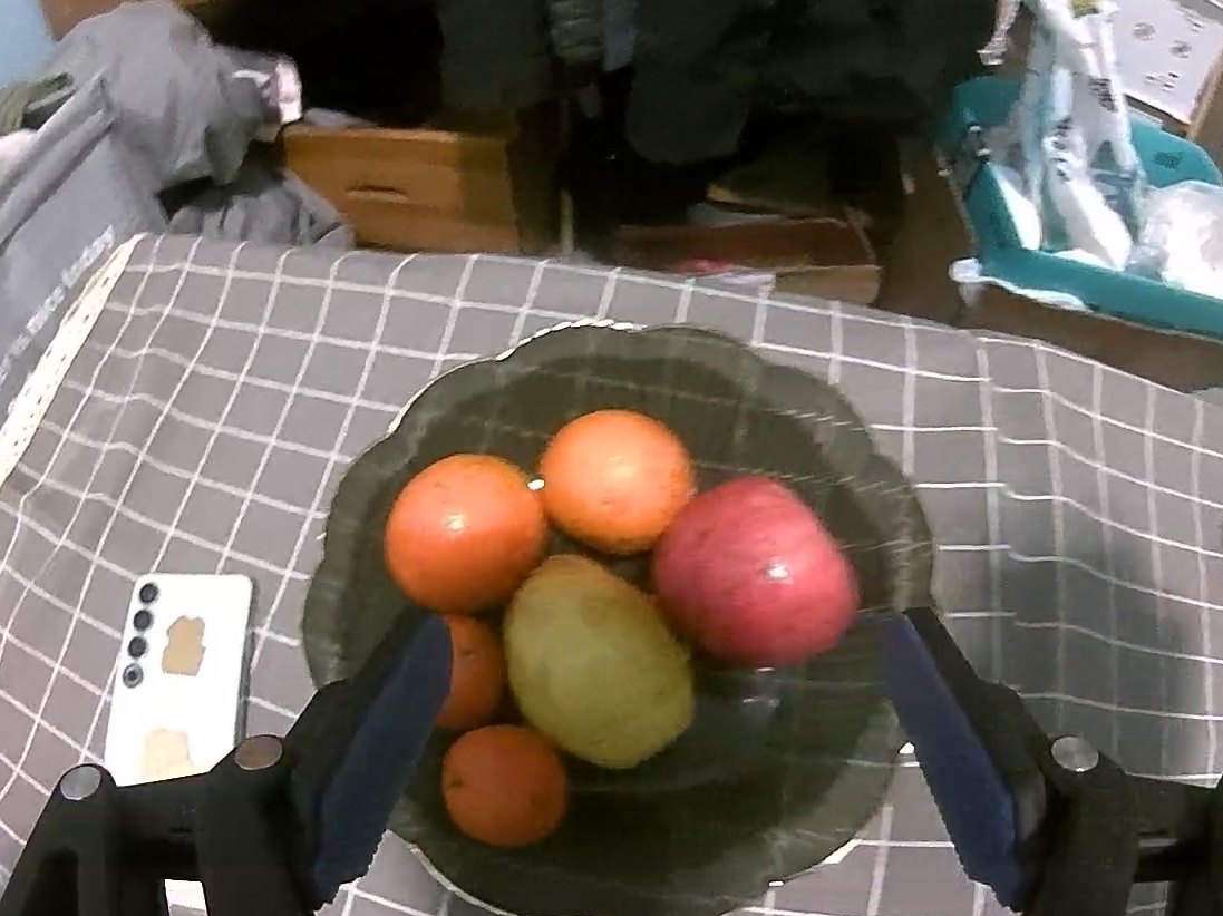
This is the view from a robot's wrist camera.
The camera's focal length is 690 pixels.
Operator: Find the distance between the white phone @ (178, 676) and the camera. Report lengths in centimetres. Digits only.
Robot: 23.9
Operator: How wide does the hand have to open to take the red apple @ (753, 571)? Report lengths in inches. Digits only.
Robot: 2.5
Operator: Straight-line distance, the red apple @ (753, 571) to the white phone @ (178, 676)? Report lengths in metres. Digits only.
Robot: 0.259
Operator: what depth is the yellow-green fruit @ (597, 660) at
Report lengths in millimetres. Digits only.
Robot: 213
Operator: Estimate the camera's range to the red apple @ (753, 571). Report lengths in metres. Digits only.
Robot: 0.228
